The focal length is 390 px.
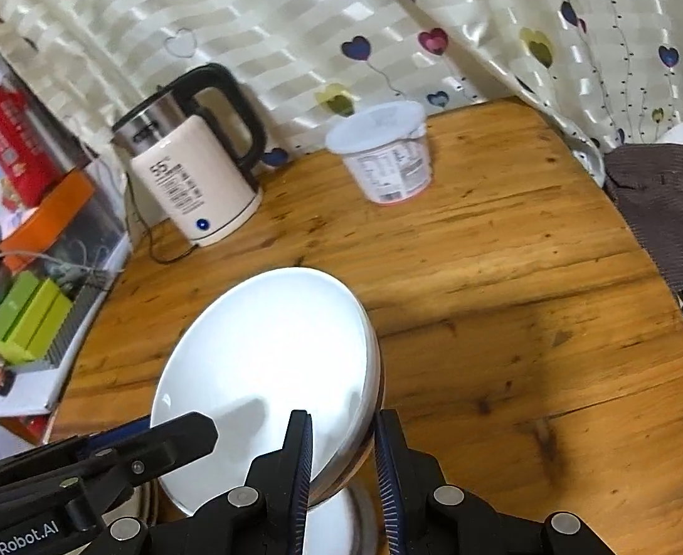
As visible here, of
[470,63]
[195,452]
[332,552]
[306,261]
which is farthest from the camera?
[470,63]

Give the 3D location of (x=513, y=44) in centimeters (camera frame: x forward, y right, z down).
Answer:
(50.8, 28.1, -39.5)

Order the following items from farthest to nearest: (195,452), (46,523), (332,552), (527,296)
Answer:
(527,296)
(332,552)
(195,452)
(46,523)

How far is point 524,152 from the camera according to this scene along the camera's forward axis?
416mm

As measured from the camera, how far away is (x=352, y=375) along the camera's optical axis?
154 millimetres

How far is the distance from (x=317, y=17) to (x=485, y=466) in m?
0.64

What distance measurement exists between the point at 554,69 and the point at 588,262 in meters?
0.43

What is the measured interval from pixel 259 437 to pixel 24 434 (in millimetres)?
1314

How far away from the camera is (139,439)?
122mm

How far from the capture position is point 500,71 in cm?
45.6

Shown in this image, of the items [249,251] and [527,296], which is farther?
[249,251]

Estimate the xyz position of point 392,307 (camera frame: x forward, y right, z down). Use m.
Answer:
(0.332, 0.045, 0.026)

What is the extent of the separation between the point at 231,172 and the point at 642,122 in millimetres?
790

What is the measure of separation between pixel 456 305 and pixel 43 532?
302mm

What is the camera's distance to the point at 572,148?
0.55m

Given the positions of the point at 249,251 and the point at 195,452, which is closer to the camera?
the point at 195,452

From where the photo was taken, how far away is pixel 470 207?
1.257 ft

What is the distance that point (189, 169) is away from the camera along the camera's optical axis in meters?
0.49

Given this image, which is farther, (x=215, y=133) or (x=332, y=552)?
(x=215, y=133)

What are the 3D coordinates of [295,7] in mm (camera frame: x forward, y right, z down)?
(508, -72, -440)

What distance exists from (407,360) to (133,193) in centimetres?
61.7

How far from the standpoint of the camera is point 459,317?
29.6 cm

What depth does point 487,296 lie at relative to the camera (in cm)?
29.8
